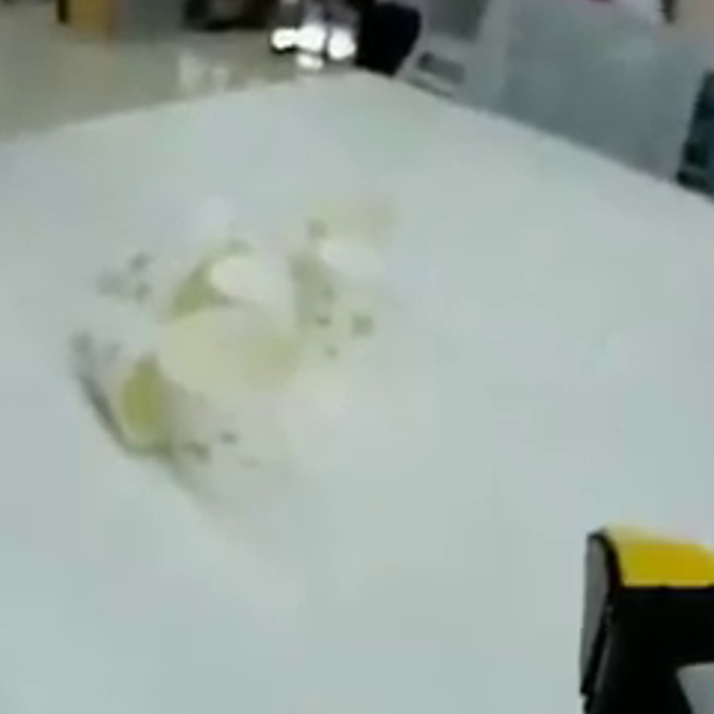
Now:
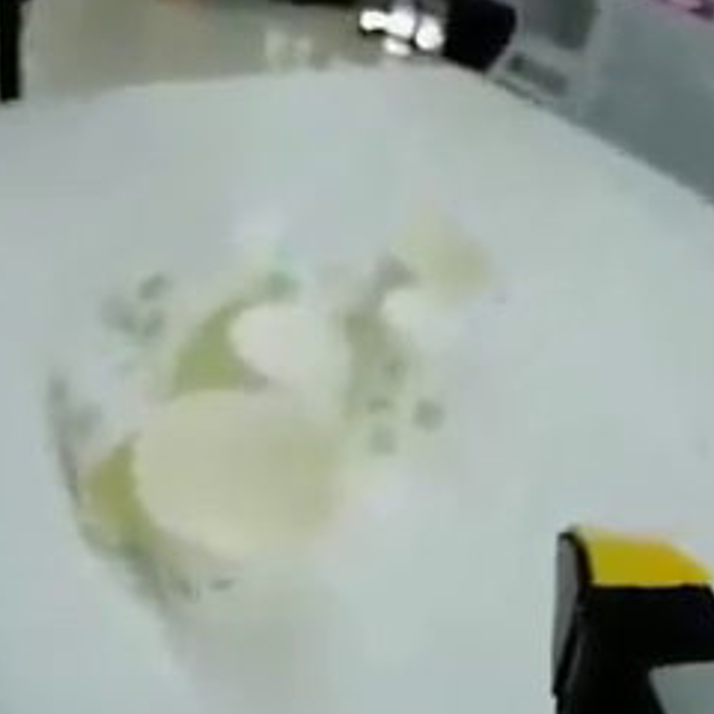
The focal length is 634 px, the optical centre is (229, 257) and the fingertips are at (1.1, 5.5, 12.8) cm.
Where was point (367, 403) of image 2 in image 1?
[316, 319]
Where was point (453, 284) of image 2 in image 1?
[385, 245]
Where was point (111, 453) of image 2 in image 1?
[134, 370]
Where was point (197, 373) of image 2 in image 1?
[189, 303]
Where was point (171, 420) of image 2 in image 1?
[176, 333]
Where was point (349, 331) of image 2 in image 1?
[298, 272]
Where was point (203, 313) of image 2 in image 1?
[184, 272]
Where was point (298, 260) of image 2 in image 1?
[248, 231]
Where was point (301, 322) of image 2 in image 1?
[261, 265]
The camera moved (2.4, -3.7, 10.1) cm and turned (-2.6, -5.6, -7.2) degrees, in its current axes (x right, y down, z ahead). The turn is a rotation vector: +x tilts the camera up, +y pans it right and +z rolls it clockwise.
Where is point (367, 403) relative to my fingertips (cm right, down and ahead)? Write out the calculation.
Same point in image 1: (316, 319)
Lens distortion: small
Corrected for the turn = (316, 319) rotated by (2.6, 5.6, 7.2) degrees = (373, 305)
Disparity in y = 305 - 403 = -98 px
Pixels from centre = 305 - 257 = 48 px
Depth = (focal length × move down - pixels from centre × move ahead) / disparity = (634 × (-3.7) - 48 × 10.1) / (-98) = (-2345.8 - 484.8) / (-98) = -2830.6 / (-98) = 28.9 cm
Right of the camera ≈ 6.5 cm
Down from the camera ≈ 6.9 cm
Offset = (right, down, depth) - fingertips = (6.5, 6.9, 28.9) - (1.1, 5.5, 12.8) = (5.4, 1.4, 16.1) cm
Is that point where the fingertips would close? no
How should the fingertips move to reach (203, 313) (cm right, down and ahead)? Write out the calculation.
Same point in image 1: (184, 272)
Lens distortion: small
Corrected for the turn = (184, 272) rotated by (2.6, 5.6, 7.2) degrees = (246, 241)
Disparity in y = 241 - 313 = -72 px
Pixels from centre = 241 - 257 = -16 px
Depth = (focal length × move down - pixels from centre × move ahead) / disparity = (634 × (-3.7) - (-16) × 10.1) / (-72) = (-2345.8 - (-161.6)) / (-72) = -2184.2 / (-72) = 30.3 cm
Right of the camera = (x - centre x) × depth / focal length = (203 - 229) × 30.3 / 634 = -1.2 cm
Down from the camera = (y - centre y) × depth / focal length = (313 - 257) × 30.3 / 634 = 2.7 cm
Offset = (right, down, depth) - fingertips = (-1.2, 2.7, 30.3) - (1.1, 5.5, 12.8) = (-2.3, -2.8, 17.5) cm
Is that point where the fingertips would close? no
